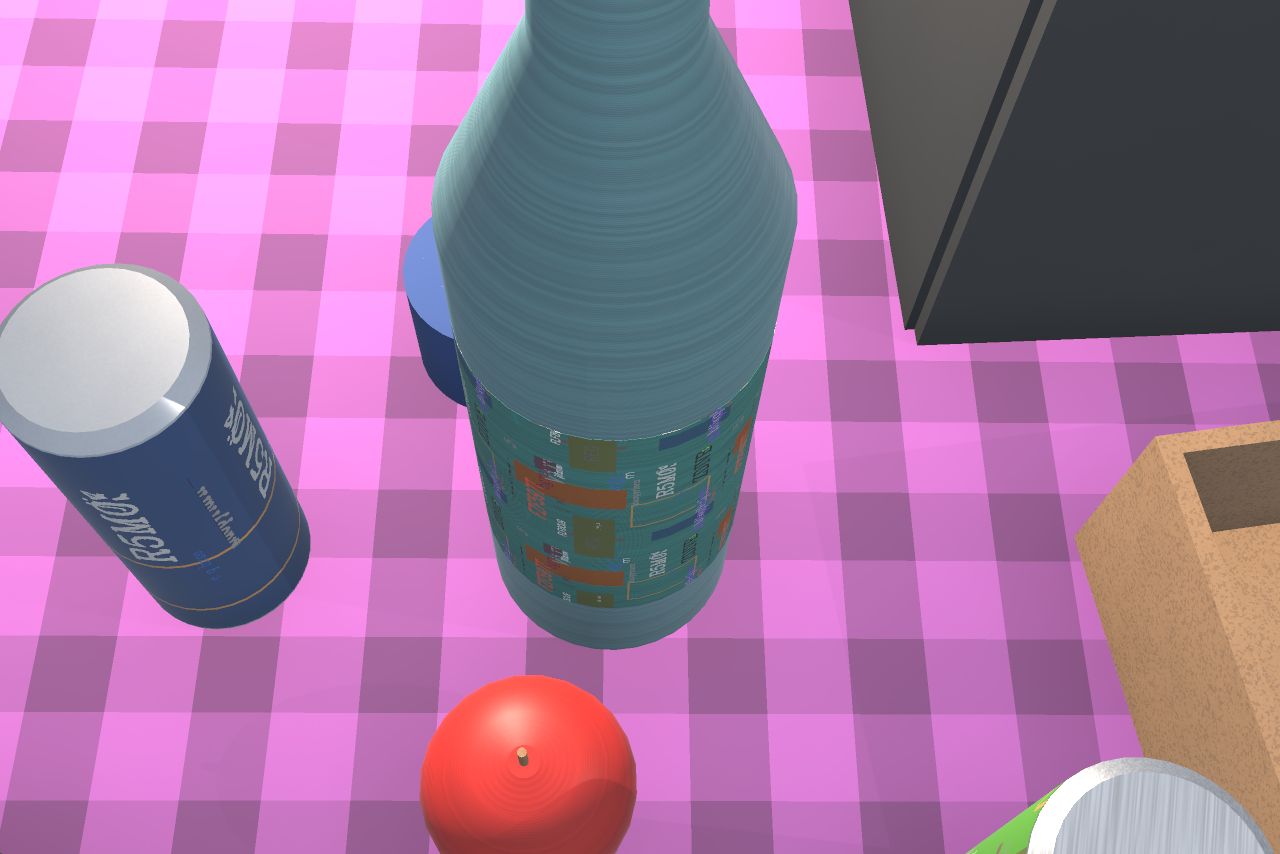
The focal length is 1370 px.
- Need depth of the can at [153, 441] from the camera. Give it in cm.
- About 32.1 centimeters.
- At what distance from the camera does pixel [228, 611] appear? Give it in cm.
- About 41.7 centimeters.
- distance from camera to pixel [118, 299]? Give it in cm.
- About 33.1 centimeters.
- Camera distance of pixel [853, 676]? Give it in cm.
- About 43.1 centimeters.
